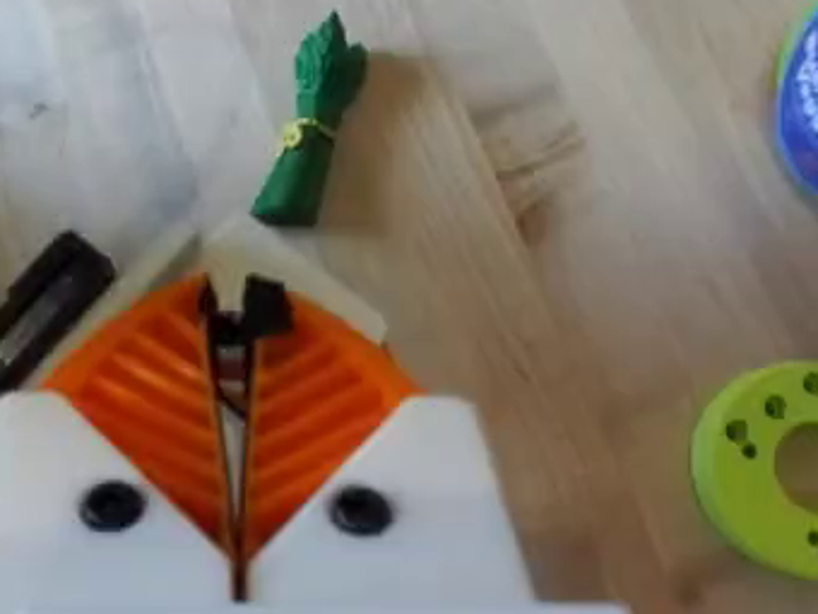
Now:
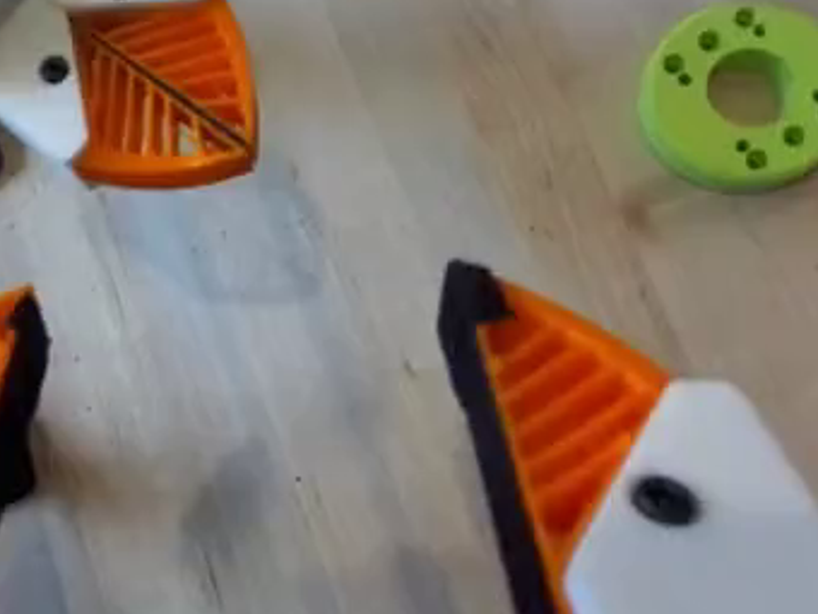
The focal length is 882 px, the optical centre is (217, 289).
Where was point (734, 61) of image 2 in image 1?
[804, 434]
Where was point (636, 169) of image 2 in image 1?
[689, 543]
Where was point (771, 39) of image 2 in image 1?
out of view
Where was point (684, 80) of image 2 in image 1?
[749, 452]
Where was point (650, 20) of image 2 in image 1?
[708, 367]
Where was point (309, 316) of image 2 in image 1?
out of view
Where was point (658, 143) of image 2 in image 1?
[717, 521]
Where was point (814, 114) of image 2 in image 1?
out of view
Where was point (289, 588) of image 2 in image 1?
out of view
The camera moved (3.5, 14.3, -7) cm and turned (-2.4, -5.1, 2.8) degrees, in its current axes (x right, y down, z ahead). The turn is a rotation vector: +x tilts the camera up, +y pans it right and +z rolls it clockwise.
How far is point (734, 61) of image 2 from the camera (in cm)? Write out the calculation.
Same point in image 1: (804, 434)
Lens distortion: small
With the camera's turn undone = (804, 434) rotated by (2.4, 5.1, -2.8) degrees = (927, 372)
Shift in y = 372 - 61 = 311 px
Pixels from centre = 372 - 289 = 83 px
Depth = (focal length · move down - pixels from centre · move ahead) / shift = (882 · 14.3 - 83 · (-7)) / 311 = (12612.6 - (-581)) / 311 = 13193.6 / 311 = 42.4 cm
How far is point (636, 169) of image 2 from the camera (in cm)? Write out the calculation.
Same point in image 1: (689, 543)
Lens distortion: small
With the camera's turn undone = (689, 543) rotated by (2.4, 5.1, -2.8) degrees = (801, 490)
Shift in y = 490 - 169 = 321 px
Pixels from centre = 490 - 289 = 201 px
Depth = (focal length · move down - pixels from centre · move ahead) / shift = (882 · 14.3 - 201 · (-7)) / 321 = (12612.6 - (-1407)) / 321 = 14019.6 / 321 = 43.7 cm
